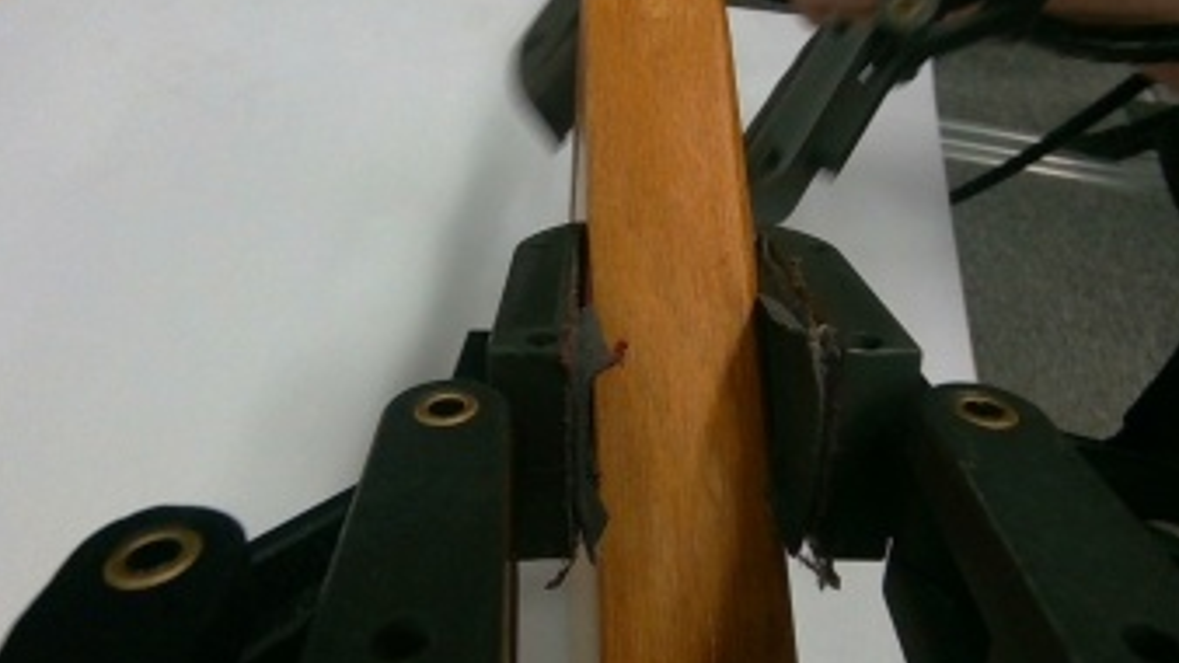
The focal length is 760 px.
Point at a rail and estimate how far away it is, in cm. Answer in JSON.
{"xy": [654, 109], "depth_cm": 10.3}
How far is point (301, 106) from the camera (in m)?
0.370
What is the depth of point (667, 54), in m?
0.110
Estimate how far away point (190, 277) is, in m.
0.308
